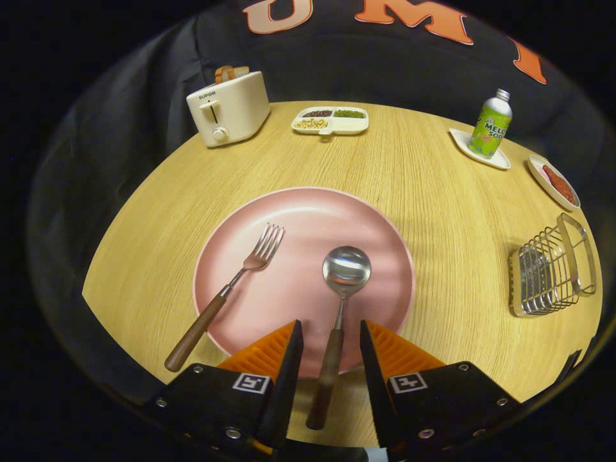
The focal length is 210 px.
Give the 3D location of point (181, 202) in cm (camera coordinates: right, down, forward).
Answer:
(-21.5, -5.7, 30.8)

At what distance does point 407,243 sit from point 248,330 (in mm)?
197

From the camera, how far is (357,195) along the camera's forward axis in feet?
0.89

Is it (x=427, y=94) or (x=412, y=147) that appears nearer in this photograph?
(x=412, y=147)

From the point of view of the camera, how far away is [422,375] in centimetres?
5.7

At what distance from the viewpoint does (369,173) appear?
297 millimetres

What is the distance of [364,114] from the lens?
415 millimetres

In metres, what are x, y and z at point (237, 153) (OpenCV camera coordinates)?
(-0.144, -0.177, 0.377)

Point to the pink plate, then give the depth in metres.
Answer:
[314, 211], 0.243 metres

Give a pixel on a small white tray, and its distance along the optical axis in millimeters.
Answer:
(496,159), 292 millimeters

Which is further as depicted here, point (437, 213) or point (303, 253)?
point (437, 213)

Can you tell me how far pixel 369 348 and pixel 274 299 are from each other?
112 mm

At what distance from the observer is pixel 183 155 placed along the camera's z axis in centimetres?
42.0

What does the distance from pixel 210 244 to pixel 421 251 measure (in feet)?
0.76

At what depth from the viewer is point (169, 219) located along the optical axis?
0.29 m

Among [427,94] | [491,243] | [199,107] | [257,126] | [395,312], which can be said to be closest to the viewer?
[395,312]

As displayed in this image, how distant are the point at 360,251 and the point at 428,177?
0.20 meters

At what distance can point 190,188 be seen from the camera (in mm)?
327

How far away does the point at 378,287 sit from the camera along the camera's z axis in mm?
182
